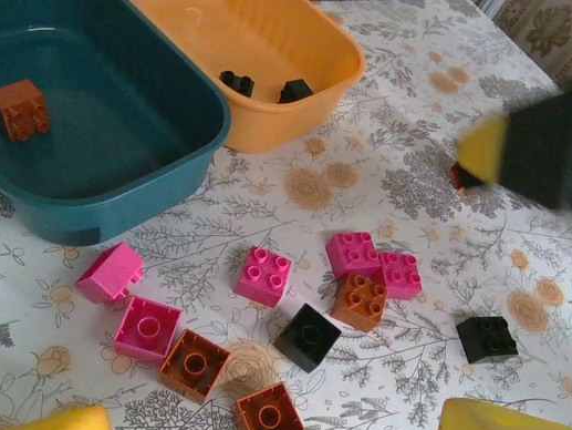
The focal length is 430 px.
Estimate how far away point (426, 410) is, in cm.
30.2
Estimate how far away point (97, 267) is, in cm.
25.6
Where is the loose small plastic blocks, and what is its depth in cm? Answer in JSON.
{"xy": [263, 274], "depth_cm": 30.0}
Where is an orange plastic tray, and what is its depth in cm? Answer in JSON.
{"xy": [274, 126], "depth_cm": 34.8}
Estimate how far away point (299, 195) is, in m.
0.372
